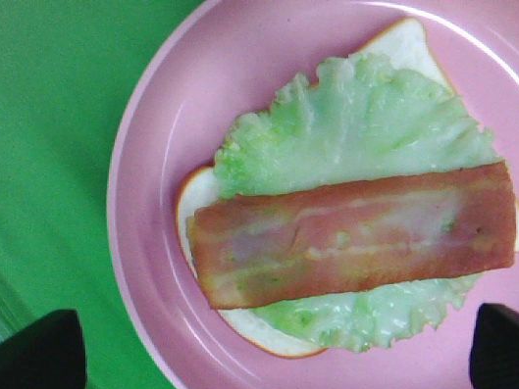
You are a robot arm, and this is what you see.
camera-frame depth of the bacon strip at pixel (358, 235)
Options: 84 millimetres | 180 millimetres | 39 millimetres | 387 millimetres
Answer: 180 millimetres
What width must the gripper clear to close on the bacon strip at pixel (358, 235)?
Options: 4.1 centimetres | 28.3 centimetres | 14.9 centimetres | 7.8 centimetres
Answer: 4.1 centimetres
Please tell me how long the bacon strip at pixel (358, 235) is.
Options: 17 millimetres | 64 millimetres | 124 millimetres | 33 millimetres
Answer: 124 millimetres
